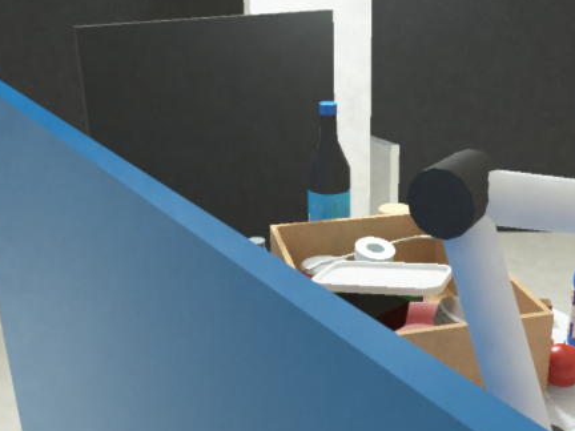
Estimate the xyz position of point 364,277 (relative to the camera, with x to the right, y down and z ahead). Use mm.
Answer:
(113, 91, 1094)

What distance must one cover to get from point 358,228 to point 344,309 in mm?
948

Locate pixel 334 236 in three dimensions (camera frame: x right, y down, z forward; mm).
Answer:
(80, 35, 1263)

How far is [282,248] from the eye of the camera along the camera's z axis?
1.153 m

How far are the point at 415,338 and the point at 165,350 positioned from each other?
466 mm

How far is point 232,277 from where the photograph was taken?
1.250 ft

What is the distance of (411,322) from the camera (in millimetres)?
1144

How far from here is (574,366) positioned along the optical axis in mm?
947

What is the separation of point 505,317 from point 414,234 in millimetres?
665

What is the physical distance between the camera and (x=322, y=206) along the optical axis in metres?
1.300

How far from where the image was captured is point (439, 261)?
1.290 meters

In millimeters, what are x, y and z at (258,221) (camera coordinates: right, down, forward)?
(-60, 13, 1616)

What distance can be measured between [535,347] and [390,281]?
0.741 ft

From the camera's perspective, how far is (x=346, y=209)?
1313 mm

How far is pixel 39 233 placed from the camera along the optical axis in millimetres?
761

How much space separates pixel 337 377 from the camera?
310 mm
